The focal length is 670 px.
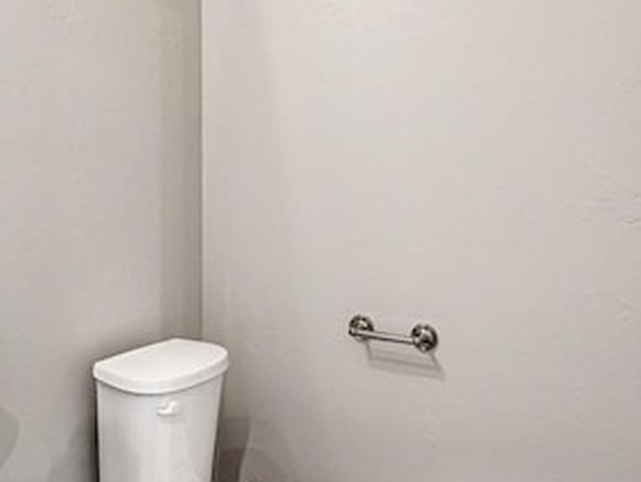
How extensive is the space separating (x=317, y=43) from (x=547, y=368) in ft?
3.26

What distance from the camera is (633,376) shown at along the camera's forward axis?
1593 mm

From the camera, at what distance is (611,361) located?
161 centimetres

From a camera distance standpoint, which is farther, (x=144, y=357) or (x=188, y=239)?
(x=188, y=239)

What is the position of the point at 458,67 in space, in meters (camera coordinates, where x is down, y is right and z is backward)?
(-0.43, 0.32, -1.68)

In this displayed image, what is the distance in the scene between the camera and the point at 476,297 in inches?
67.3

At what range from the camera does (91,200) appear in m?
1.58

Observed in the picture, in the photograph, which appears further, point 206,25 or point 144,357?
point 206,25

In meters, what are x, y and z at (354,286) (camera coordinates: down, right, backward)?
(0.12, 0.08, -1.84)

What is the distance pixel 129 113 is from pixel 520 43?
0.97 meters

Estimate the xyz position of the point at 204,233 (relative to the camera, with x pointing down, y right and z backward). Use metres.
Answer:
(-0.03, -0.37, -2.03)

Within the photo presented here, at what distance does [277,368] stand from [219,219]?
468 mm

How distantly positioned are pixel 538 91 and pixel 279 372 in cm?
101

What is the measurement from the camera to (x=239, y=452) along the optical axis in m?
2.02

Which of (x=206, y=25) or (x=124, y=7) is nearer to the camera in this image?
(x=124, y=7)

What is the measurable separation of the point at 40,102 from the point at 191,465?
0.93m

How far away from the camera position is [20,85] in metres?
1.36

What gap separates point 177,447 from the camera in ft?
5.13

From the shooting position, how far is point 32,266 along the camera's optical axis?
1.42 m

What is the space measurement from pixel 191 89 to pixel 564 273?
1.10 meters

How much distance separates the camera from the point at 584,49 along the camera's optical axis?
1.57m
